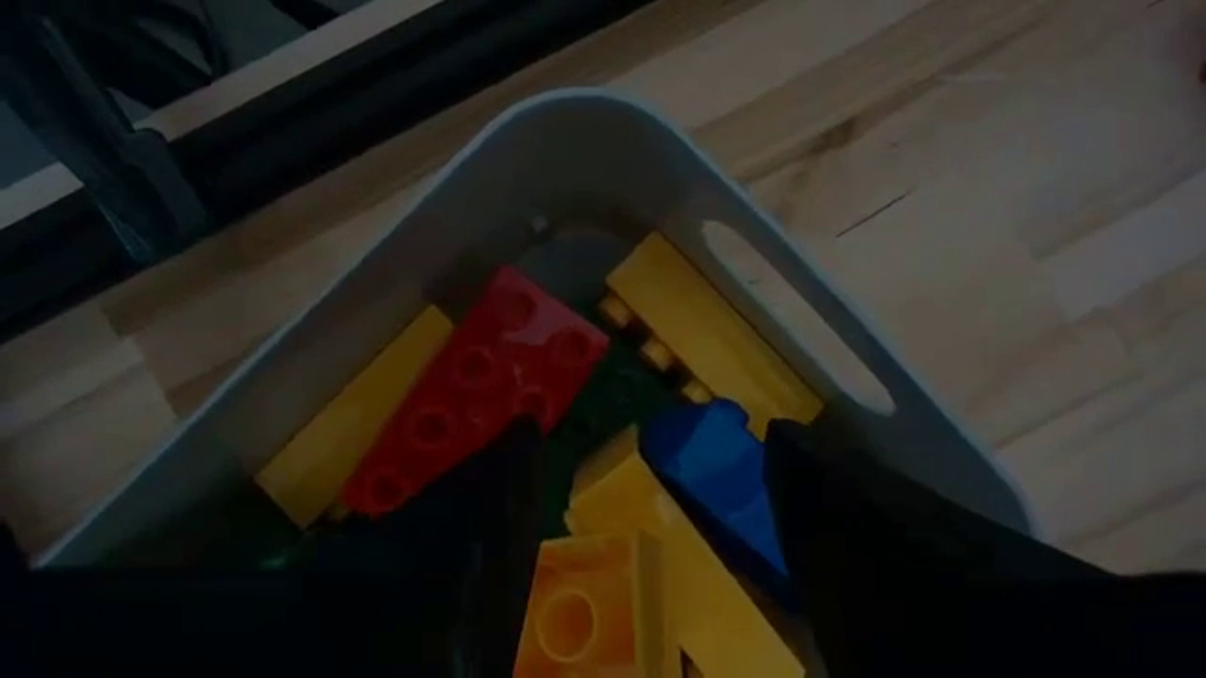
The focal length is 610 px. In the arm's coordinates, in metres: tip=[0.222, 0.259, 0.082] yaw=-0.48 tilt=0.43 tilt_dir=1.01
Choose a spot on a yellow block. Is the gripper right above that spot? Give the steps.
Yellow block: pixel (304, 477)
Where the gripper would land: (647, 438)
Offset right in the picture ≈ -0.083 m
Offset up in the picture ≈ -0.011 m
Picture right, in the arm's axes = (cos(yaw), sin(yaw)) = (cos(-0.48), sin(-0.48)) = (0.887, -0.462)
Picture up, in the arm's axes = (-sin(yaw), cos(yaw)) = (0.462, 0.887)
Move = offset right · picture right + offset up · picture up = -0.083 · (0.887, -0.462) + (-0.011) · (0.462, 0.887) = (-0.079, 0.029) m
Goal = tip + move = (0.222, 0.259) + (-0.079, 0.029) = (0.143, 0.288) m
Length of the move = √((-0.079)² + 0.029²) = 0.084 m
Lined up (within 0.02 m)? 0.084 ≥ 0.02, so no
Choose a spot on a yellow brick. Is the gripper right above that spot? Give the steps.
Yellow brick: pixel (730, 641)
Where the gripper would land: (647, 438)
Offset right in the picture ≈ 0.017 m
Offset up in the picture ≈ -0.044 m
Picture right, in the arm's axes = (cos(yaw), sin(yaw)) = (cos(-0.48), sin(-0.48)) = (0.887, -0.462)
Picture up, in the arm's axes = (-sin(yaw), cos(yaw)) = (0.462, 0.887)
Move = offset right · picture right + offset up · picture up = 0.017 · (0.887, -0.462) + (-0.044) · (0.462, 0.887) = (-0.005, -0.047) m
Goal = tip + move = (0.222, 0.259) + (-0.005, -0.047) = (0.217, 0.212) m
Length of the move = √((-0.005)² + (-0.047)²) = 0.047 m
Lined up (within 0.02 m)? 0.047 ≥ 0.02, so no
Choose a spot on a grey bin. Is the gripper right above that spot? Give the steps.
Grey bin: pixel (579, 153)
Where the gripper would land: (647, 438)
Offset right in the picture ≈ -0.015 m
Offset up in the picture ≈ 0.062 m
Picture right, in the arm's axes = (cos(yaw), sin(yaw)) = (cos(-0.48), sin(-0.48)) = (0.887, -0.462)
Picture up, in the arm's axes = (-sin(yaw), cos(yaw)) = (0.462, 0.887)
Move = offset right · picture right + offset up · picture up = -0.015 · (0.887, -0.462) + 0.062 · (0.462, 0.887) = (0.015, 0.062) m
Goal = tip + move = (0.222, 0.259) + (0.015, 0.062) = (0.237, 0.321) m
Length of the move = √(0.015² + 0.062²) = 0.064 m
Lined up (within 0.02 m)? 0.064 ≥ 0.02, so no
